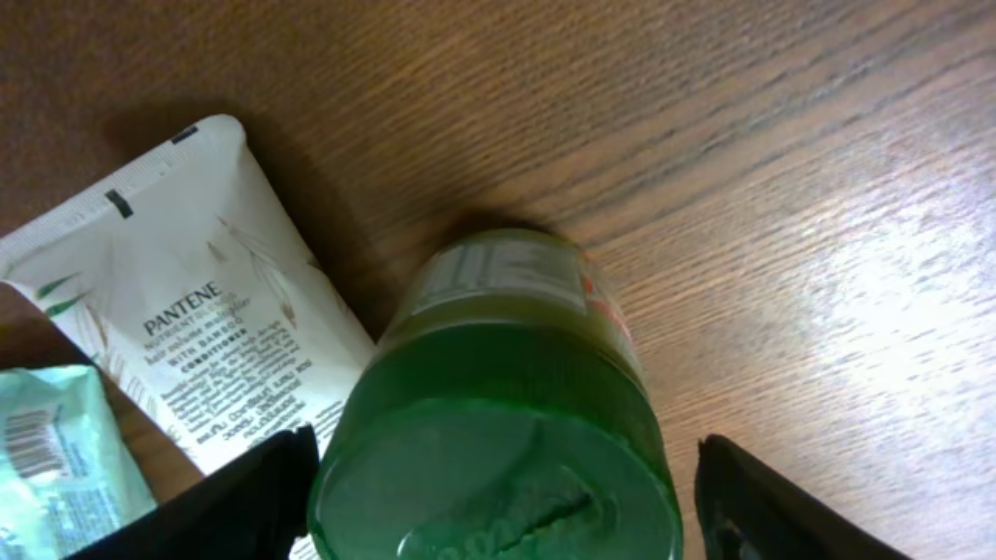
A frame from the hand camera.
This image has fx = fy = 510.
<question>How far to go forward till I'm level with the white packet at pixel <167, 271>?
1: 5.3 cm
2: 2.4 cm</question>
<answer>1</answer>
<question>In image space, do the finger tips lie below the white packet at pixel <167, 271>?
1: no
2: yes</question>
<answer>2</answer>
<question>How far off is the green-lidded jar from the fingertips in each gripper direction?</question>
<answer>right 0.0 cm / up 1.3 cm / back 1.2 cm</answer>
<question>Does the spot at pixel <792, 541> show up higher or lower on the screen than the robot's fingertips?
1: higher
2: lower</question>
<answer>2</answer>
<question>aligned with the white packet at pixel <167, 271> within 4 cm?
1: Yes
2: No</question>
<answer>2</answer>
